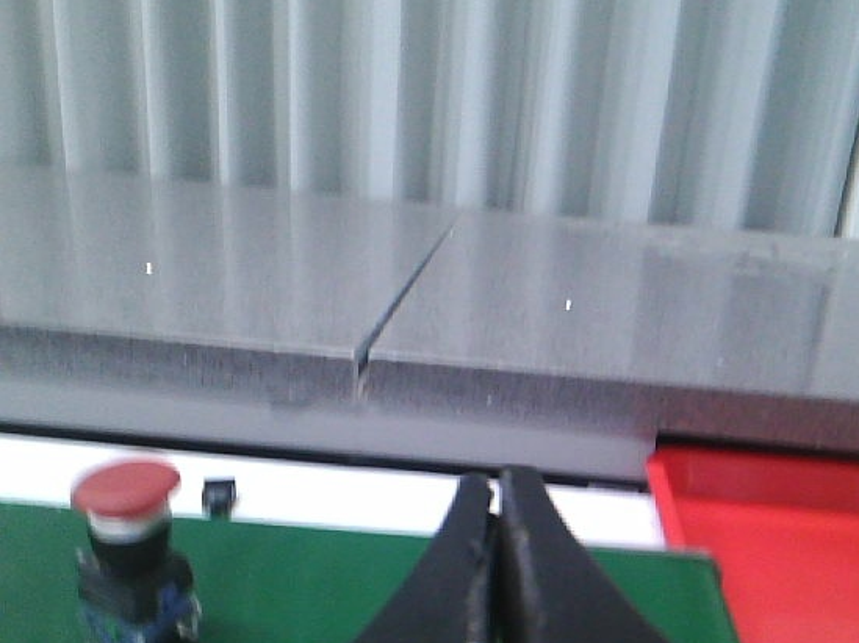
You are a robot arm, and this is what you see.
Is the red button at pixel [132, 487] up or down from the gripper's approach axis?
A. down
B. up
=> A. down
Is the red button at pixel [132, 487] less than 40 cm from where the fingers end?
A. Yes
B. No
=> A. Yes
